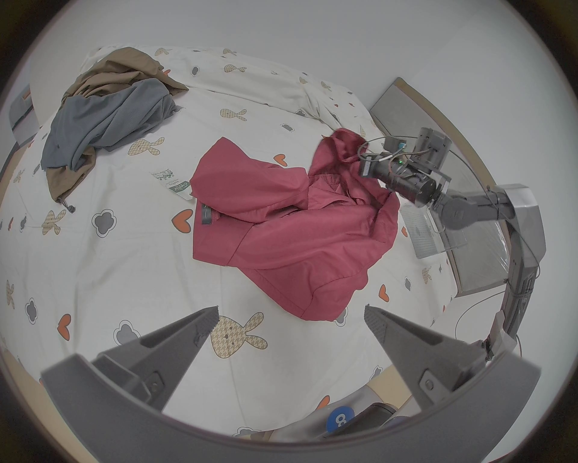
The depth of point (423, 256) minus the depth of point (257, 291) comes out to 25 centimetres.
Looking through the camera, point (337, 275) is about 23 centimetres away.
Of point (236, 178) and point (334, 246), nearest the camera position is point (236, 178).
The estimated depth of point (395, 103) from the camera is 81 centimetres.
The distance separating point (337, 275) and point (334, 246) is roughly 5 centimetres.
Straight-line distance, point (236, 178) to point (423, 256): 67 centimetres.
Relative to the camera, point (243, 338) sits at a depth of 19 centimetres.
